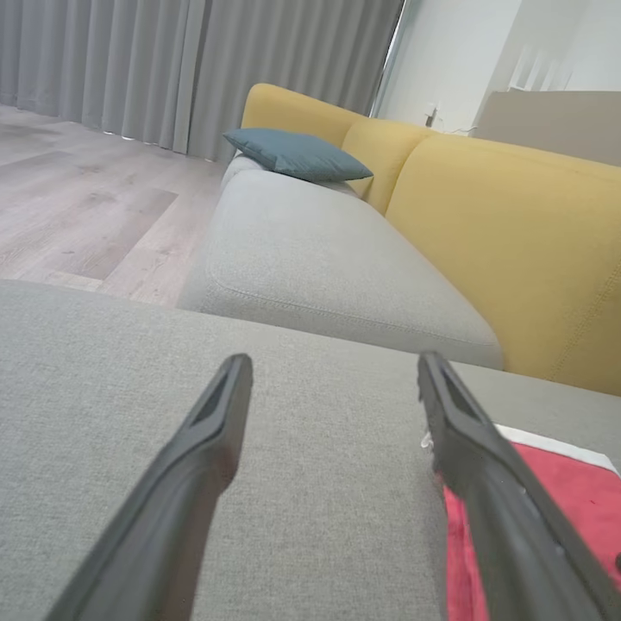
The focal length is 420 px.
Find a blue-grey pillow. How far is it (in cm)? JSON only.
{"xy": [291, 153], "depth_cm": 162.0}
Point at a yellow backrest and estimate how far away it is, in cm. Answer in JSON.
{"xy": [594, 255], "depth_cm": 66.9}
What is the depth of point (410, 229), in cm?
139.7
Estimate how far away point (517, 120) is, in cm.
151.2
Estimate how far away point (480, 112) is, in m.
1.776
